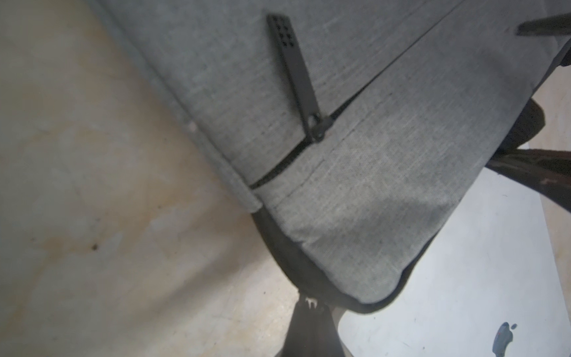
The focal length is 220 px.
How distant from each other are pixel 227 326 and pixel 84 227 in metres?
0.070

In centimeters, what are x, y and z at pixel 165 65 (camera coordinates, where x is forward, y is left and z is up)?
(6.5, 3.4, 3.0)

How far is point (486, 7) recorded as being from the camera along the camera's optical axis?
0.110m

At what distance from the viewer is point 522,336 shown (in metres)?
0.202

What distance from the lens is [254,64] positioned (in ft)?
0.232

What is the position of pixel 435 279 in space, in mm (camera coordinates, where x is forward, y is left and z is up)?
(152, -108, -68)

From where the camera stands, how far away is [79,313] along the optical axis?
0.089 metres

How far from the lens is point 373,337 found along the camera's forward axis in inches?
5.32

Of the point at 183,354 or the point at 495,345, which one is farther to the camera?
the point at 495,345

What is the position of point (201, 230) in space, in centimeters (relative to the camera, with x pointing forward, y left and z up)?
(10.1, 3.6, -2.1)

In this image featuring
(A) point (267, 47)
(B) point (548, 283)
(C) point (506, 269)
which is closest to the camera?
(A) point (267, 47)

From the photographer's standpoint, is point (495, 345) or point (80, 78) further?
point (495, 345)

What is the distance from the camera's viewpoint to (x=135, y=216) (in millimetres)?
93

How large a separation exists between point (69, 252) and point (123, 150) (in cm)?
3.9

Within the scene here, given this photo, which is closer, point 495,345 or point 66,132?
point 66,132

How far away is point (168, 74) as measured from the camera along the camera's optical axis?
66 mm

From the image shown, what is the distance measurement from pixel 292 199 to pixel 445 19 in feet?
0.364

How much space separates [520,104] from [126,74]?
0.184m

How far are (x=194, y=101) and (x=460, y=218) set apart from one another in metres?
0.189

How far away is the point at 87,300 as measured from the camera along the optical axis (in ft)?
0.295

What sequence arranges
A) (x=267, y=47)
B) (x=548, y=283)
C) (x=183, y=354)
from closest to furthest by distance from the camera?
(x=267, y=47) → (x=183, y=354) → (x=548, y=283)

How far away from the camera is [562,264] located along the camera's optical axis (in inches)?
8.81

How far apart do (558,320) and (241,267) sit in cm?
37.4
